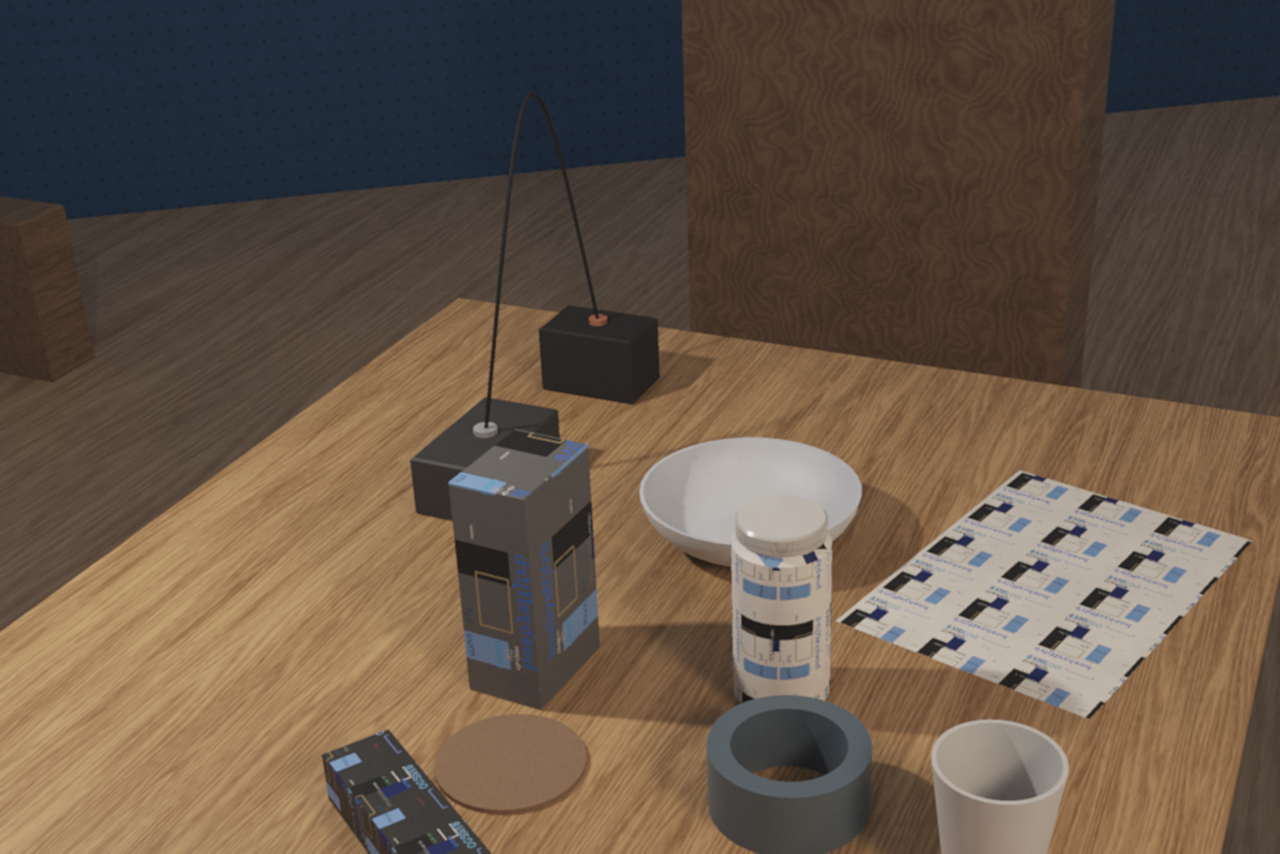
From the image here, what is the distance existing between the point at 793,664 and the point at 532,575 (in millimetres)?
190

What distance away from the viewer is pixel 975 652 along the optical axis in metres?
1.245

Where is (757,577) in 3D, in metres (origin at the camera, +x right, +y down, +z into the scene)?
(0.079, 0.101, 1.129)

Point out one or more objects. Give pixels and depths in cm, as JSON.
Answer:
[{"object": "box", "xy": [526, 566], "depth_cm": 114.7}, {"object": "bowl", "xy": [738, 477], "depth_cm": 146.0}]

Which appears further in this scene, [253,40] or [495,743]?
[253,40]

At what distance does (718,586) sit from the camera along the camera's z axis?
1.339m

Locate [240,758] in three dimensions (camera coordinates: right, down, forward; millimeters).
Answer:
(-277, 230, 1165)

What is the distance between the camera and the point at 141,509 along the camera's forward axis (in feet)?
9.104

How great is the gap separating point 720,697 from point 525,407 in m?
0.407

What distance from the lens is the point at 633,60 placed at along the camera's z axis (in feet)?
13.798

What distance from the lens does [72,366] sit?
10.755 feet

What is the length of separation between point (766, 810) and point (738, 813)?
22mm

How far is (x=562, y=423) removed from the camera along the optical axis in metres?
1.609

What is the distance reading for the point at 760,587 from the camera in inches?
44.54

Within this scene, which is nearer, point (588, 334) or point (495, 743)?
point (495, 743)

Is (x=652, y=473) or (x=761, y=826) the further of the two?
(x=652, y=473)

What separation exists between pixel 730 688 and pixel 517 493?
225mm

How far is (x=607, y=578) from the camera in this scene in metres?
1.356
